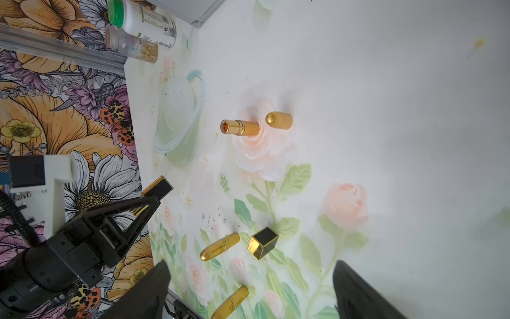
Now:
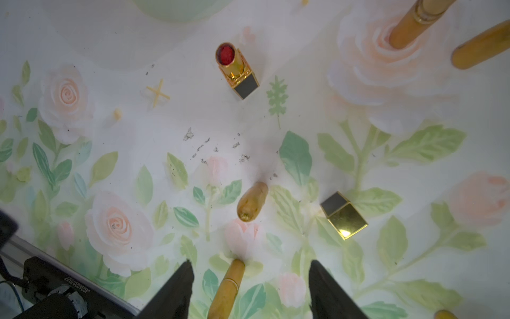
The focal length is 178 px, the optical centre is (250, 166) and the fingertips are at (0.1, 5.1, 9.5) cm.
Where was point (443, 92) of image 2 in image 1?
[286, 145]
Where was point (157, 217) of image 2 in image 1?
[206, 266]
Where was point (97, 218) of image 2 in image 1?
[188, 272]
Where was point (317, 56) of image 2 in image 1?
[229, 155]
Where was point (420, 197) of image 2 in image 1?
[309, 216]
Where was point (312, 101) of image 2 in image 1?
[236, 178]
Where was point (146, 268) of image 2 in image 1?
[211, 299]
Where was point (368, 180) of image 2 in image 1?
[277, 214]
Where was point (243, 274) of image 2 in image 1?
[247, 295]
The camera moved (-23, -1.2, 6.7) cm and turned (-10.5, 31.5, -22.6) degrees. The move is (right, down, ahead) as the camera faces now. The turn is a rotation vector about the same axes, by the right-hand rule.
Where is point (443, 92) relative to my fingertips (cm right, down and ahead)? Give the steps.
Same point in image 1: (286, 145)
Lens distortion: small
Without the rotation = (286, 145) rotated by (10.5, -31.5, 22.6) degrees = (200, 106)
Disparity in x = 200 - 443 = -243 px
Pixels from centre = 200 - 250 = -50 px
Depth = (focal length * move right - pixels from centre * move ahead) / disparity = (178 * (-23) - (-50) * 6.7) / (-243) = (-4094 - (-335)) / (-243) = -3759 / (-243) = 15.5 cm
Right of the camera: about 16.8 cm
Down from the camera: about -6.0 cm
From the fingertips = (right, down, depth) - fingertips = (16.8, -6.0, 15.5) - (0.1, 5.1, 9.5) = (16.7, -11.1, 6.0) cm
If I closed now, would that point be between the fingertips? no
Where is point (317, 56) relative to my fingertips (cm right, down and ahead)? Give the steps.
Same point in image 1: (229, 155)
Lens distortion: small
Without the rotation = (229, 155) rotated by (10.5, -31.5, 22.6) degrees = (126, 82)
Disparity in x = 126 - 317 = -191 px
Pixels from centre = 126 - 250 = -124 px
Depth = (focal length * move right - pixels from centre * move ahead) / disparity = (178 * (-23) - (-124) * 6.7) / (-191) = (-4094 - (-830.8)) / (-191) = -3263.2 / (-191) = 17.1 cm
Right of the camera: about 6.4 cm
Down from the camera: about -9.8 cm
From the fingertips = (right, down, depth) - fingertips = (6.4, -9.8, 17.1) - (0.1, 5.1, 9.5) = (6.3, -14.9, 7.6) cm
If I closed now, would that point be between the fingertips? no
